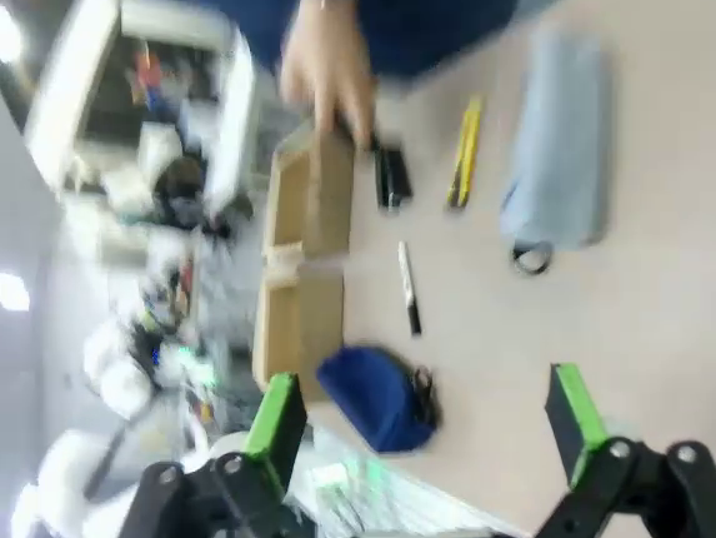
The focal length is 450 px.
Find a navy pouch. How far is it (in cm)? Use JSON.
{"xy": [376, 397], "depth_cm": 59.3}
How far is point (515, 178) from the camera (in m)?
0.373
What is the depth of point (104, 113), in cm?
442.8
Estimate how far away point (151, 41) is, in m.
4.343
